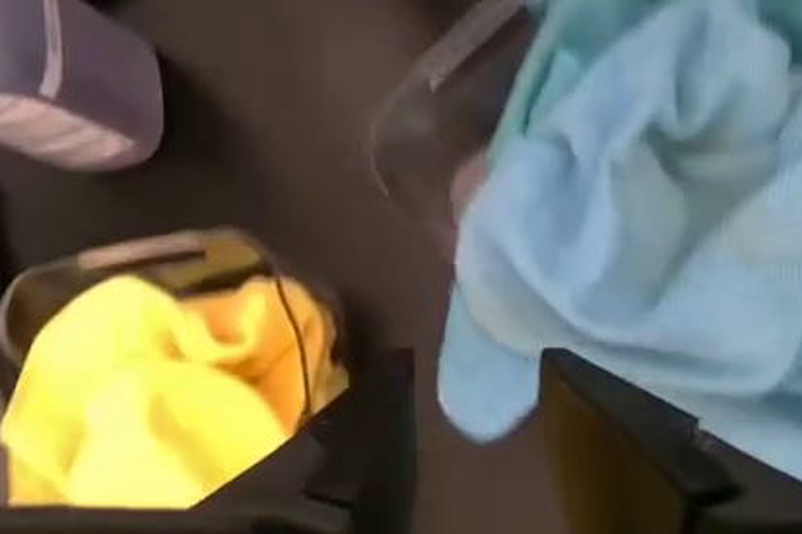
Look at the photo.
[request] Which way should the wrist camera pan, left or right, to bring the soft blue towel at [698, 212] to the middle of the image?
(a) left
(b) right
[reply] b
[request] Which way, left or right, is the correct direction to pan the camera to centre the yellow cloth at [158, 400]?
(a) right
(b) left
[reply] b
